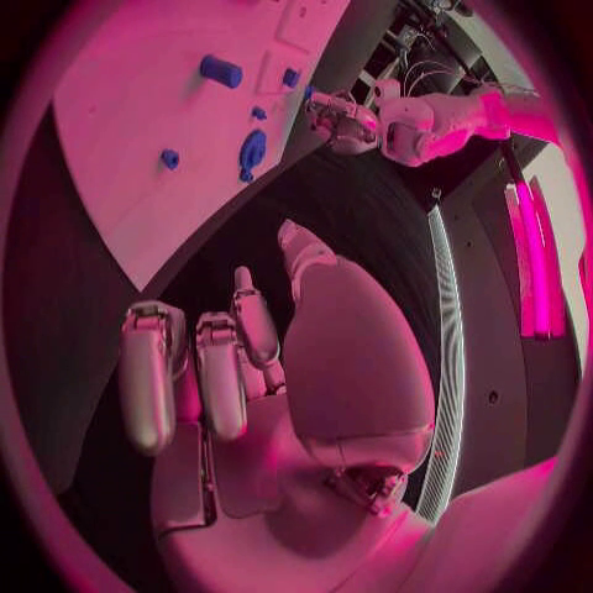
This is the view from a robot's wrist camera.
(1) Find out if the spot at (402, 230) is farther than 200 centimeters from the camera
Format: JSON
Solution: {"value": false}
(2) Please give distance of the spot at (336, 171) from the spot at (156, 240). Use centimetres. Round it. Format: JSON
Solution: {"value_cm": 136}
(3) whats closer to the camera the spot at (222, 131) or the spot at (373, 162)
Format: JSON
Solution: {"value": "spot at (222, 131)"}
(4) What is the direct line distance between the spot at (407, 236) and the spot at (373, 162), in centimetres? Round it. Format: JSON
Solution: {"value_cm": 85}
